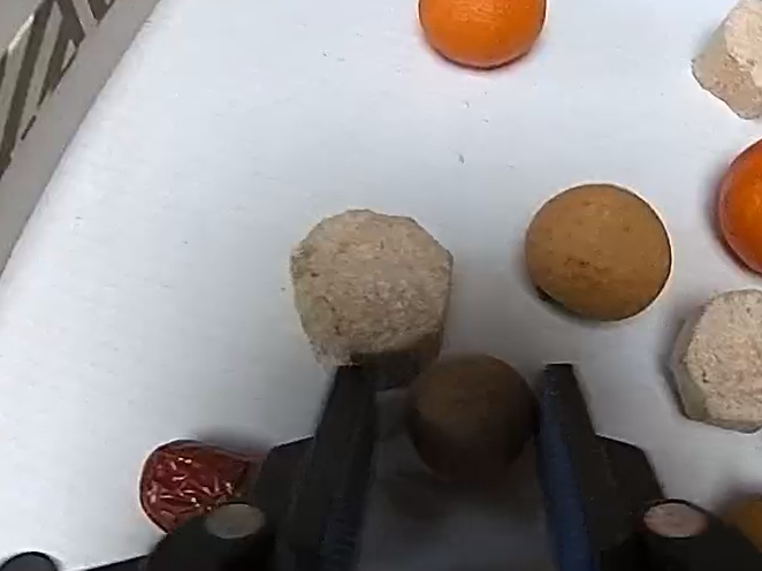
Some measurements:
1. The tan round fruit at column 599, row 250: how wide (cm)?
2.8
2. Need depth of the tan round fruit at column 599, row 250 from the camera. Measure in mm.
126
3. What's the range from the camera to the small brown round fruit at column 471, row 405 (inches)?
4.2
